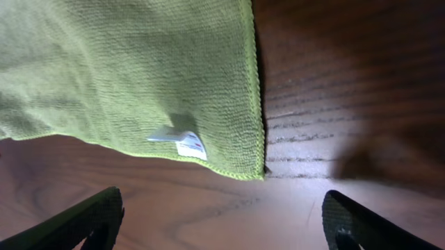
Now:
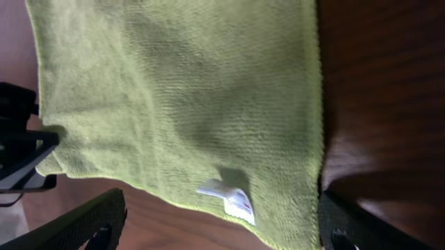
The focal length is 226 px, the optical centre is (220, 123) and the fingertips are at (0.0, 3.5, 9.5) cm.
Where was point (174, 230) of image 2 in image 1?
[139, 180]
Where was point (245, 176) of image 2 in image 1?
[193, 120]
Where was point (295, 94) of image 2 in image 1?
[231, 36]
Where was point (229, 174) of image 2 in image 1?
[178, 118]
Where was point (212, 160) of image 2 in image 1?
[161, 106]
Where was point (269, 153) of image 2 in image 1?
[213, 94]
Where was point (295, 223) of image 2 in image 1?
[243, 155]
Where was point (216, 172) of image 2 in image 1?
[166, 118]
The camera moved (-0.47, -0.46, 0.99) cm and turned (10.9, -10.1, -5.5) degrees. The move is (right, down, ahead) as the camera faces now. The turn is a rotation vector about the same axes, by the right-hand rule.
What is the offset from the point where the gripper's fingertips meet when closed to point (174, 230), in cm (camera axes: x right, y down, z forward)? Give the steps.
Match in image 1: (139, 180)
Lens distortion: small
Without the rotation = (139, 180) rotated by (-10.9, 10.1, 5.5) degrees = (171, 218)
Shift in y = 218 - 230 = -12 px
Pixels from centre = 218 - 123 = 95 px
Depth = (focal length × move down - pixels from centre × move ahead) / shift = (226 × (-0.46) - 95 × 0.99) / (-12) = (-103.96 - 94.05) / (-12) = -198.01 / (-12) = 16.5 cm
Right of the camera = (x - centre x) × depth / focal length = (174 - 220) × 16.5 / 226 = -3.4 cm
Down from the camera = (y - centre y) × depth / focal length = (230 - 123) × 16.5 / 226 = 7.8 cm
Offset = (right, down, depth) - fingertips = (-3.4, 7.8, 16.5) - (0.0, 3.5, 9.5) = (-3.4, 4.3, 7.0) cm
If I closed now, would that point be between the fingertips? no
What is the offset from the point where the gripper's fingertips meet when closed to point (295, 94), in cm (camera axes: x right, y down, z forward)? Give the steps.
Match in image 1: (231, 36)
Lens distortion: small
Without the rotation = (231, 36) rotated by (-10.9, 10.1, 5.5) degrees = (276, 84)
Shift in x = 276 - 295 = -19 px
Pixels from centre = 276 - 220 = 56 px
Depth = (focal length × move right - pixels from centre × move ahead) / shift = (226 × (-0.47) - 56 × 0.99) / (-19) = (-106.22 - 55.44) / (-19) = -161.66 / (-19) = 8.5 cm
Right of the camera = (x - centre x) × depth / focal length = (295 - 220) × 8.5 / 226 = 2.8 cm
Down from the camera = (y - centre y) × depth / focal length = (94 - 123) × 8.5 / 226 = -1.1 cm
Offset = (right, down, depth) - fingertips = (2.8, -1.1, 8.5) - (0.0, 3.5, 9.5) = (2.8, -4.6, -1.0) cm
If I closed now, would that point be between the fingertips? no
